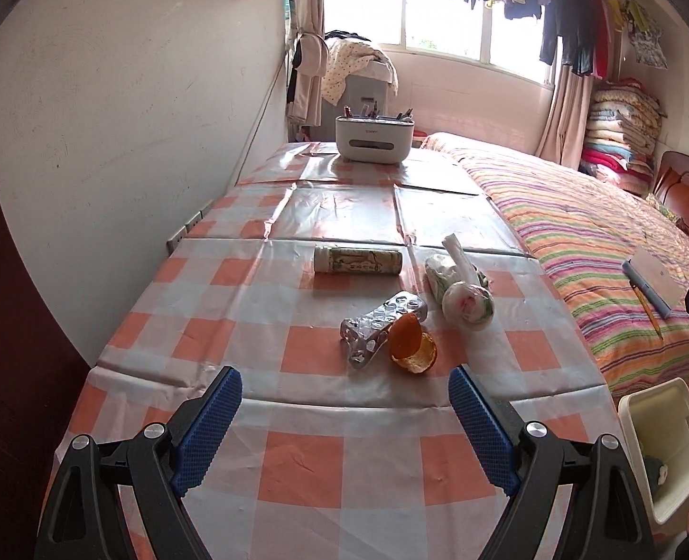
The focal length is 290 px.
The distance between the lens and the orange peel cup near x=412, y=348 is 9 in.
By my estimate, the orange-checked plastic tablecloth near x=295, y=471 is 7 in from the camera.
Between point x=167, y=223 and point x=317, y=355, the one more in the foreground is point x=317, y=355.
The distance between the lens and the crumpled silver blister pack near x=381, y=331 is 10 in.
The estimated depth of point x=179, y=314 from the camera is 11 in.
